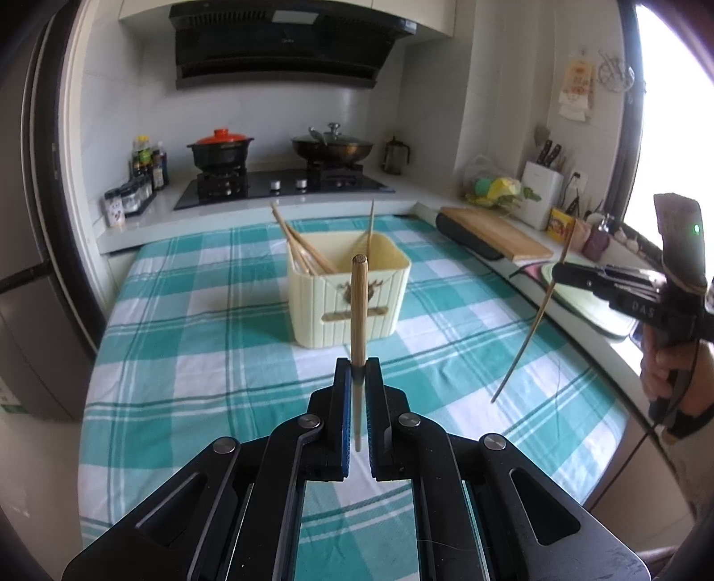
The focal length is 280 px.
Q: The red-lidded pot at x=221, y=150 vs the point at x=252, y=413: how much deeper into the scene is the first? Answer in a sentence.
A: The gap is 17.7 inches.
Q: Let me know the depth of the hob at x=286, y=186. Tell me briefly.
A: 35.1 inches or so.
Q: Find the distance between the point at x=134, y=424 and the camera. Tell me briefly.
A: Maybe 9.4 inches.
Q: When you look at this picture and think about how far things are from the camera, which would you say is nearer, the wooden cutting board at x=496, y=233 or the knife block at x=542, y=192? Answer in a sentence.
A: I'd say the wooden cutting board.
Q: I'd like to know which is nearer the camera: the teal checked tablecloth at x=188, y=322 or the wok at x=333, y=148. Answer in a sentence.
A: It looks like the teal checked tablecloth is nearer.
Q: What distance separates the cream ribbed utensil box at x=343, y=295 from the camera? Tell me briefly.
A: Estimated at 13.8 inches.
